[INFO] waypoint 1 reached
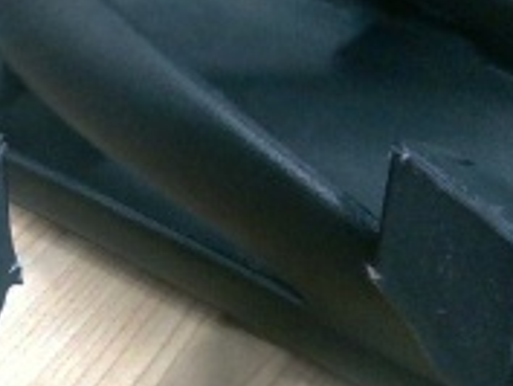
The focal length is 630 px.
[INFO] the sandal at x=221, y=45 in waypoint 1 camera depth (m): 0.18
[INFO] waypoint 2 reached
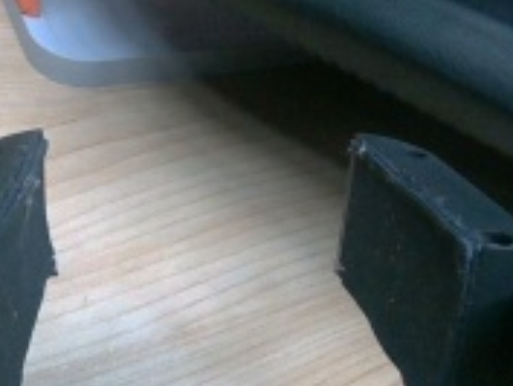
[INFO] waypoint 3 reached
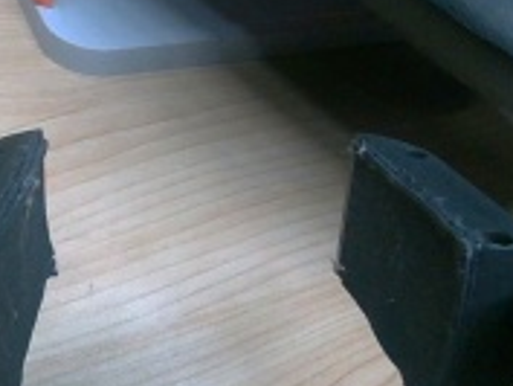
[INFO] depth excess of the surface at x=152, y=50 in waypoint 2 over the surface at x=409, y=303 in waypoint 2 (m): 0.15
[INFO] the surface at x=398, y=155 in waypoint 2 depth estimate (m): 0.10
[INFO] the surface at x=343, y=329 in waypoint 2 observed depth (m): 0.19
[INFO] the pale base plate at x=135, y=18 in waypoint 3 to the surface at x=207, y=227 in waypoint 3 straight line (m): 0.10
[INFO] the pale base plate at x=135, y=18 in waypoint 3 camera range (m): 0.25
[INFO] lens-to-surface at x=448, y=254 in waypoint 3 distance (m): 0.08
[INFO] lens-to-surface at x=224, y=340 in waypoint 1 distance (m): 0.15
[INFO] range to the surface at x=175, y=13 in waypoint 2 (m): 0.26
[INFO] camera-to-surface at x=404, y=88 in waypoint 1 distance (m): 0.18
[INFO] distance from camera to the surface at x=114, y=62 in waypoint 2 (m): 0.23
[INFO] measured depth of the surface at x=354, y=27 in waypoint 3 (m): 0.29
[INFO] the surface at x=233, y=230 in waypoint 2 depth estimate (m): 0.21
